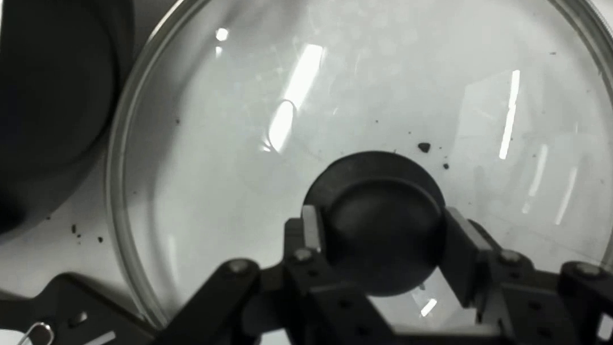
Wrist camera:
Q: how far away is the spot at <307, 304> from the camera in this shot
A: 10.4 centimeters
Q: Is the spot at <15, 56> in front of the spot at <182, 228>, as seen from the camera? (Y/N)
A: Y
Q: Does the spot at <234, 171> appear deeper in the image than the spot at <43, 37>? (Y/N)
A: Y
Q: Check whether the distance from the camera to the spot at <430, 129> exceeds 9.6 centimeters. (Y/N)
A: Y
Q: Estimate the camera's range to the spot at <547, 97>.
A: 20.3 centimeters
